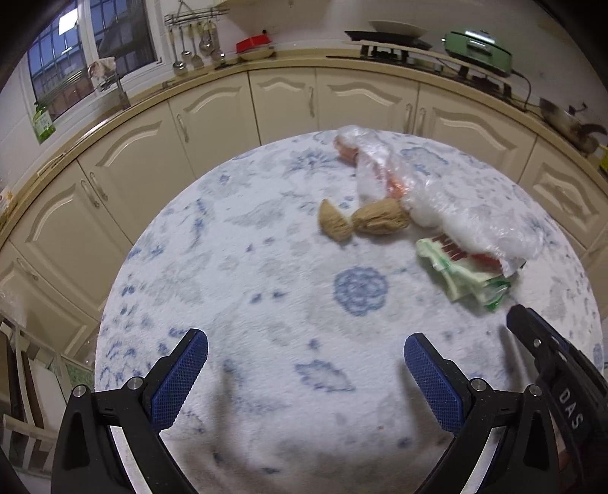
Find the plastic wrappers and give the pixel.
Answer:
(471,243)

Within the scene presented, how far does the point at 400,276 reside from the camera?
168 mm

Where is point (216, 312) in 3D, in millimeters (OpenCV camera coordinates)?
(-63, 34, 161)

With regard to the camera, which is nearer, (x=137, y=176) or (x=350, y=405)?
(x=350, y=405)

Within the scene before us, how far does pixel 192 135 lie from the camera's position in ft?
2.79

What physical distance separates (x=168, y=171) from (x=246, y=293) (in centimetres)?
98.4

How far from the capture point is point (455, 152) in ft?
0.93

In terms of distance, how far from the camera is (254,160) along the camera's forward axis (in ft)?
0.94

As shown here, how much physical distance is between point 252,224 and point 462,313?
0.634 feet

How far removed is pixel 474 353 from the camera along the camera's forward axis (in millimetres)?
124

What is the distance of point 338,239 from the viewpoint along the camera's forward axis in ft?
0.61

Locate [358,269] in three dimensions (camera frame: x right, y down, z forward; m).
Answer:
(0.041, 0.003, 0.175)

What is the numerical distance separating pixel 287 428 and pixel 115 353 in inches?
6.00

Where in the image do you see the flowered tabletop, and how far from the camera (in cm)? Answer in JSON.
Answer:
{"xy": [265, 266], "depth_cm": 18.3}

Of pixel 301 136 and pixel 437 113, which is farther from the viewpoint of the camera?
pixel 437 113

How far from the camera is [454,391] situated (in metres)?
0.06

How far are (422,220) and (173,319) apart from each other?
20.7cm

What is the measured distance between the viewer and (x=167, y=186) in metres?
0.89

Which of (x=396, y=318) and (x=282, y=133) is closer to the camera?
(x=396, y=318)
